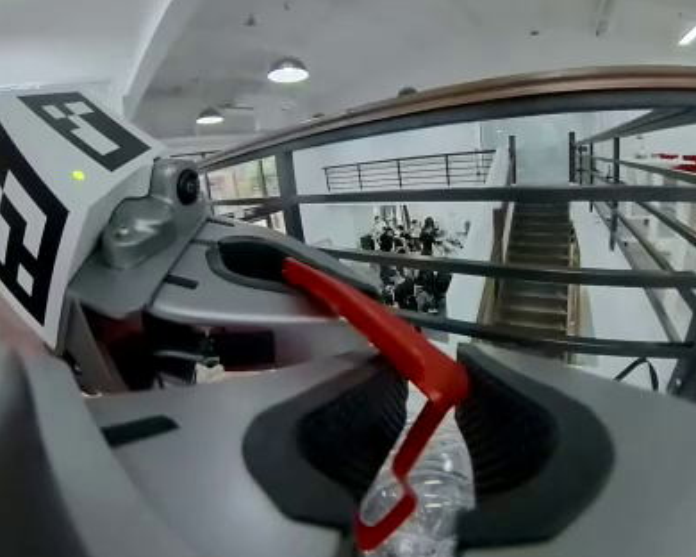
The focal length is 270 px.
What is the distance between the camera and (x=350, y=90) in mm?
6392

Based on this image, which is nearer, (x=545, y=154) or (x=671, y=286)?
(x=671, y=286)

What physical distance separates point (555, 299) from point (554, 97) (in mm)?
5009

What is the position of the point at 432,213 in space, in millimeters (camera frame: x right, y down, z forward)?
(2379, -1822, 7194)

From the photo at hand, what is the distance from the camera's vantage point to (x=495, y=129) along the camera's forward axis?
547.6 centimetres

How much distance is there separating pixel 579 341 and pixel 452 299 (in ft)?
9.83

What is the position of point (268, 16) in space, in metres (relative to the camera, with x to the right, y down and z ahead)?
(-1.590, -3.940, 3.088)

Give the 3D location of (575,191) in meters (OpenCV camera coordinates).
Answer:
(0.424, -0.147, 0.365)

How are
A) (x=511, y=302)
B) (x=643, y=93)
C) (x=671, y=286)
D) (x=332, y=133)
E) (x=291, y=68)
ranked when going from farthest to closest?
(x=511, y=302), (x=291, y=68), (x=332, y=133), (x=671, y=286), (x=643, y=93)

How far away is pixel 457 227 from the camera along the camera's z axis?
6901 mm

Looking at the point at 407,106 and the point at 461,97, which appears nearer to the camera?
the point at 461,97

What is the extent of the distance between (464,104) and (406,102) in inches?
5.63

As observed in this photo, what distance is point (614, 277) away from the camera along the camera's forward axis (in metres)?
0.38

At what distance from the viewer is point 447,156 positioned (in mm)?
6076

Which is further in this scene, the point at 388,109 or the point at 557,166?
the point at 557,166

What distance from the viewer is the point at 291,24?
337.7 centimetres

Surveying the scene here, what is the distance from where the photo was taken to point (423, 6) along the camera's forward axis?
290.0 centimetres

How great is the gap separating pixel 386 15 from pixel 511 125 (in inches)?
167.73

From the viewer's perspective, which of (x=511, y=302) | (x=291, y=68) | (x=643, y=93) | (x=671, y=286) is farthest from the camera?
(x=511, y=302)

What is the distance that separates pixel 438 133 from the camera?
20.027 ft

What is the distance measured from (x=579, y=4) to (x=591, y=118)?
297.8cm

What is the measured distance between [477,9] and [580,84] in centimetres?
527.1

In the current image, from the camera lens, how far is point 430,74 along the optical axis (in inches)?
198.85
